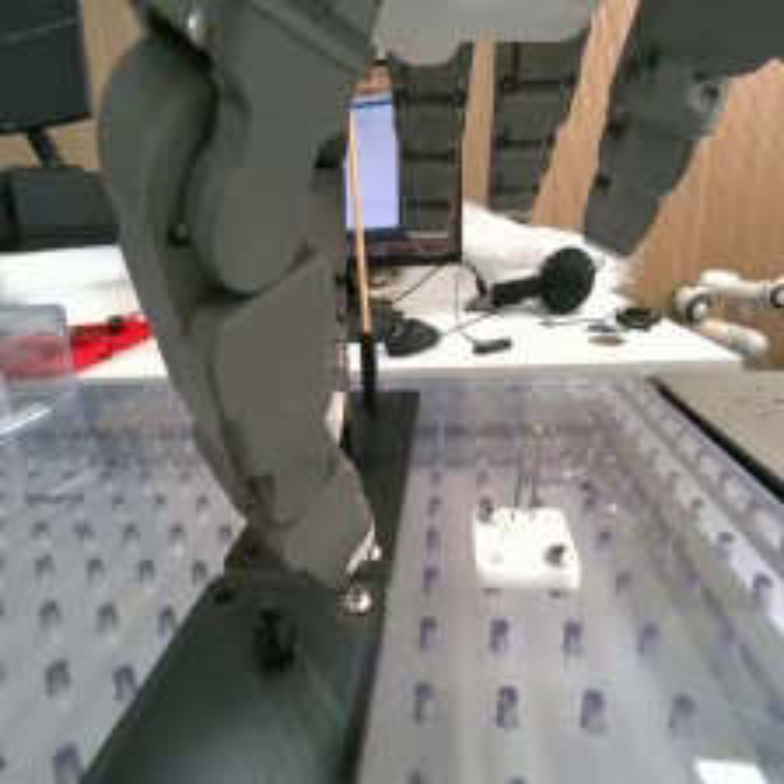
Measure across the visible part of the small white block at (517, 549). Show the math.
Real span: about 3.9 cm
Edges: (474, 549), (575, 549)
Span in pixels = 575 - 474 = 101 px
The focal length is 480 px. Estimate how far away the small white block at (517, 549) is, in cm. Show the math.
Depth = focal length * real span / span in pixels = 480 * 3.9 / 101 = 18.5 cm
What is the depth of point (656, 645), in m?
0.153
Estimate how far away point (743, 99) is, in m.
2.222
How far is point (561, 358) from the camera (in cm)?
68.4
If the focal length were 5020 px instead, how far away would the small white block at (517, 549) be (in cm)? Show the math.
Depth = focal length * real span / span in pixels = 5020 * 3.9 / 101 = 193.8 cm
